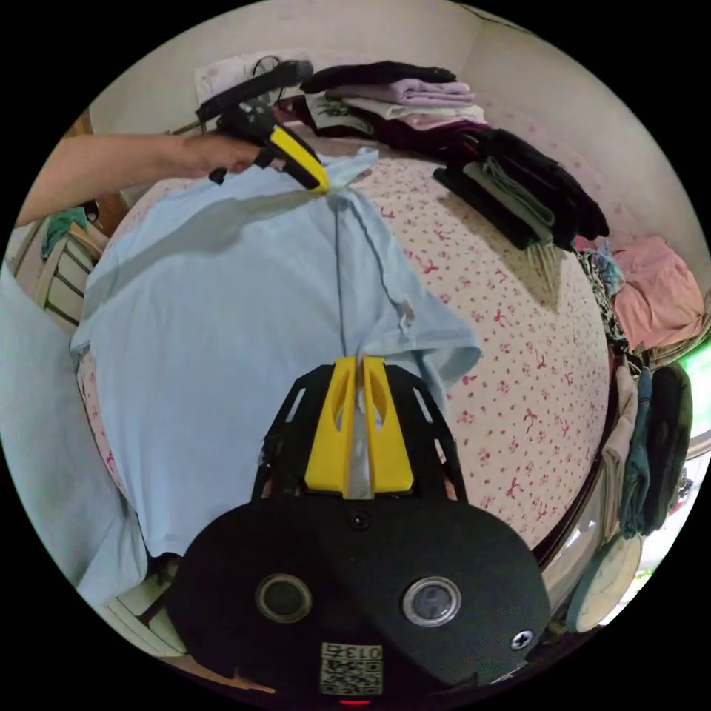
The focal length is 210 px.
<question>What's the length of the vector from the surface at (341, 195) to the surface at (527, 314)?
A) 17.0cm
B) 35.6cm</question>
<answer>B) 35.6cm</answer>
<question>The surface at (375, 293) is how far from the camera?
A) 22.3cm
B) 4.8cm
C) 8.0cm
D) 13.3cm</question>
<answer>A) 22.3cm</answer>
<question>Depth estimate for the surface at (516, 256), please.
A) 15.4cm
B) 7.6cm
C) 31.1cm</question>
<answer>C) 31.1cm</answer>
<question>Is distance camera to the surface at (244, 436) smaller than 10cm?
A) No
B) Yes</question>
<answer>A) No</answer>
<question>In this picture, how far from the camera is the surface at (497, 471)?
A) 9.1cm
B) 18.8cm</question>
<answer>B) 18.8cm</answer>
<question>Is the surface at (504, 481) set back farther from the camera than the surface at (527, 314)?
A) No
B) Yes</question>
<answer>A) No</answer>
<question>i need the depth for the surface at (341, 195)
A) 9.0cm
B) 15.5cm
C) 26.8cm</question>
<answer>C) 26.8cm</answer>
